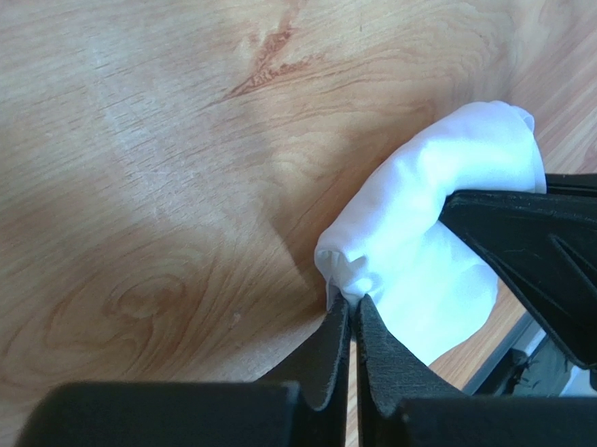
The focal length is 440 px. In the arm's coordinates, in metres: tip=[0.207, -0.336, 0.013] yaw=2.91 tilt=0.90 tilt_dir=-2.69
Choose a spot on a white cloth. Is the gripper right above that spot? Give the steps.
White cloth: at (390, 255)
Spot straight below the gripper: (341, 298)
Gap right in the picture ≈ 0.005 m
Gap up in the picture ≈ 0.020 m
Picture right, in the arm's axes = (cos(yaw), sin(yaw)) = (cos(2.91), sin(2.91)) = (-0.973, 0.230)
Picture up, in the arm's axes = (-sin(yaw), cos(yaw)) = (-0.230, -0.973)
Move = gap right · picture right + gap up · picture up = 0.005 · (-0.973, 0.230) + 0.020 · (-0.230, -0.973) = (-0.009, -0.018) m
New position = tip + move = (0.207, -0.336) + (-0.009, -0.018) = (0.198, -0.354) m
Length of the move = √((-0.009)² + (-0.018)²) = 0.02012 m
Lined up (within 0.02 m)? 0.02012 ≥ 0.02, so no
